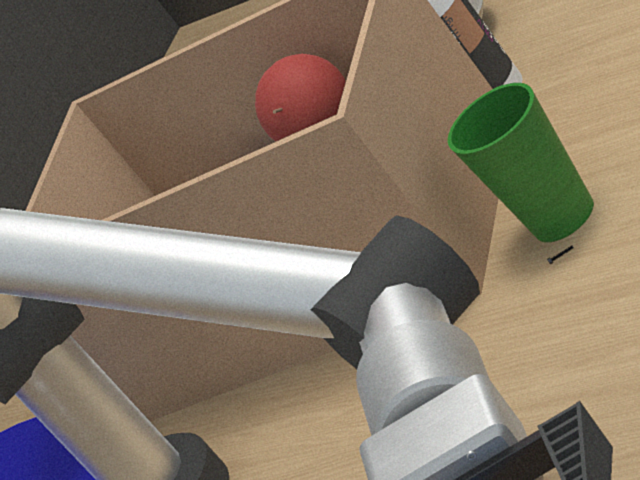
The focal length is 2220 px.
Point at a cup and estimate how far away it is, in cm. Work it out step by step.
Location: (522, 161)
Edge pixels: (474, 101), (586, 219)
Size in the image = √((586 - 474)² + (219 - 101)²) = 163 px
Real size ≈ 11.0 cm
Distance from the camera = focal length · real size / size in the image = 2220 · 11.0 / 163 = 149.8 cm
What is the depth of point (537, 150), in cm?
146.3
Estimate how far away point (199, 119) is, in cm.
170.9
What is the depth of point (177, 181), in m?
1.754
